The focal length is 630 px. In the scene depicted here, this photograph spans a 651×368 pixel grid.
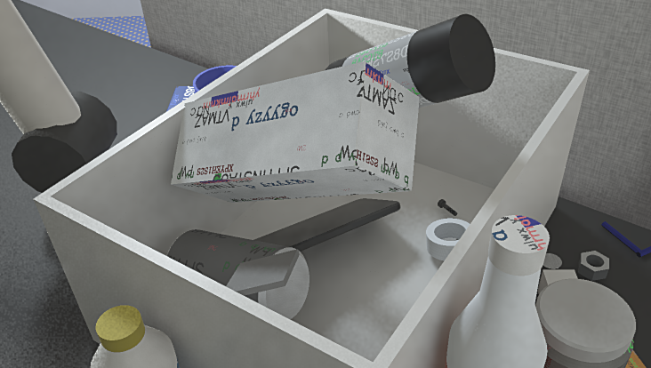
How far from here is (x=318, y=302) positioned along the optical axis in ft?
1.99

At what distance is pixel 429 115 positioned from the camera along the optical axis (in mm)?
723

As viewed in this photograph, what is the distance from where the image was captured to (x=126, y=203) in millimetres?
552

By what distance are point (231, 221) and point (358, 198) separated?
0.15 m

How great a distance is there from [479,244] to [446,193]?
0.933ft

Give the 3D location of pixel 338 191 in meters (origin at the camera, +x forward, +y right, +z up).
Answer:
(0.512, 0.010, -0.006)

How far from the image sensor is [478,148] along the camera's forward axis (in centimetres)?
71.0

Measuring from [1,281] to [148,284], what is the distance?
29.1 cm

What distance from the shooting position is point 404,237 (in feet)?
2.20

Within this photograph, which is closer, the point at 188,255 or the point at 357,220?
the point at 188,255

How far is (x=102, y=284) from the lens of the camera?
0.50 meters

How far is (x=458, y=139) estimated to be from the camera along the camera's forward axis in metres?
0.72

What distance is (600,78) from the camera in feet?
3.17

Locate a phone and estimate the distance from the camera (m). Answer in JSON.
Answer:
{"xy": [331, 223], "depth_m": 0.634}

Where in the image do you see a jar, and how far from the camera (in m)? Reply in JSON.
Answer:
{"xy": [583, 340], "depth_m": 0.417}

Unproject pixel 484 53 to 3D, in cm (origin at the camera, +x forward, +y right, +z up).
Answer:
(49.0, 12.3, 10.1)

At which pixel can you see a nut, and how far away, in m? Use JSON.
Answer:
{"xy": [594, 260], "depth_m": 0.631}

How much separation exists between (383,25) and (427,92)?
0.23 metres
